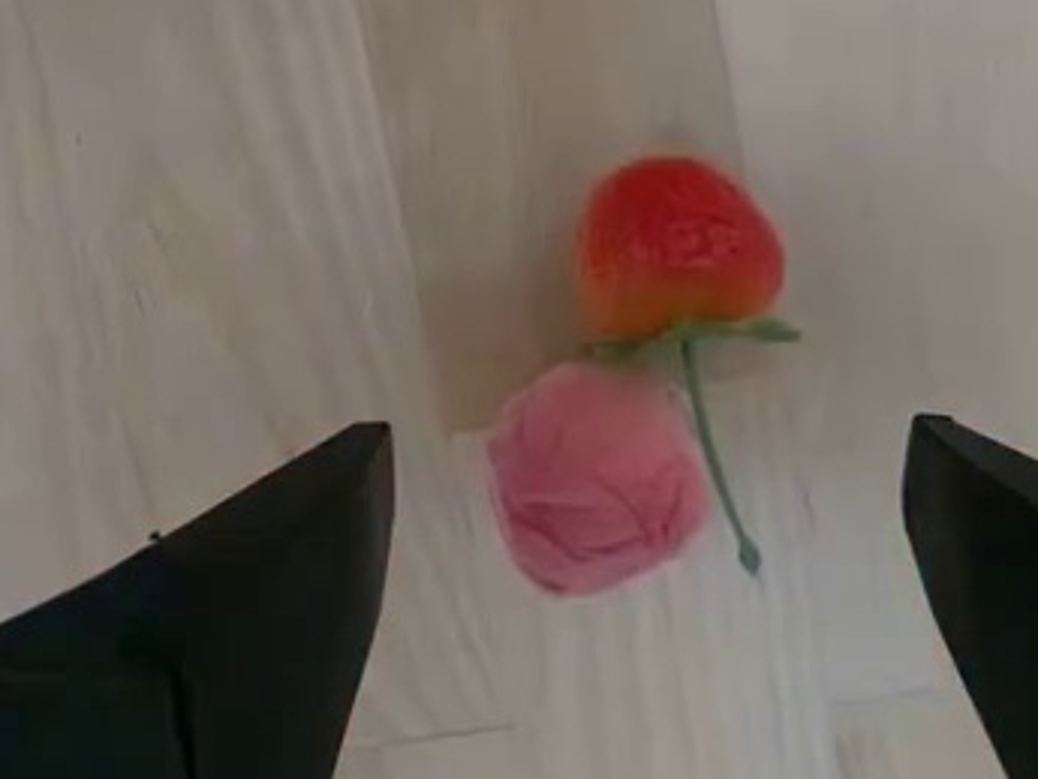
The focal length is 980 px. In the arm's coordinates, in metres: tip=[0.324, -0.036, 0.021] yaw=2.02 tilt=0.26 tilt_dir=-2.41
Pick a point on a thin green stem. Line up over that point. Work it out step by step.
Thin green stem: at (690, 368)
Spot straight below the gripper: (644, 432)
Offset right in the picture ≈ 0.006 m
Offset up in the picture ≈ 0.006 m
Picture right, in the arm's axes = (cos(yaw), sin(yaw)) = (cos(2.02), sin(2.02)) = (-0.434, 0.901)
Picture up, in the arm's axes = (-sin(yaw), cos(yaw)) = (-0.901, -0.434)
Move = offset right · picture right + offset up · picture up = 0.006 · (-0.434, 0.901) + 0.006 · (-0.901, -0.434) = (-0.008, 0.003) m
New position = tip + move = (0.324, -0.036) + (-0.008, 0.003) = (0.316, -0.033) m
Length of the move = √((-0.008)² + 0.003²) = 0.009 m
Already lined up (within 0.02 m)? 0.009 < 0.02, so yes
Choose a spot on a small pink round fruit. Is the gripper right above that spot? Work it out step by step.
Small pink round fruit: at (591, 449)
Spot straight below the gripper: (644, 432)
Offset right in the picture ≈ -0.006 m
Offset up in the picture ≈ -0.001 m
Picture right, in the arm's axes = (cos(yaw), sin(yaw)) = (cos(2.02), sin(2.02)) = (-0.434, 0.901)
Picture up, in the arm's axes = (-sin(yaw), cos(yaw)) = (-0.901, -0.434)
Move = offset right · picture right + offset up · picture up = -0.006 · (-0.434, 0.901) + (-0.001) · (-0.901, -0.434) = (0.004, -0.005) m
New position = tip + move = (0.324, -0.036) + (0.004, -0.005) = (0.328, -0.041) m
Length of the move = √(0.004² + (-0.005)²) = 0.006 m
Lined up (within 0.02 m)? 0.006 < 0.02, so yes
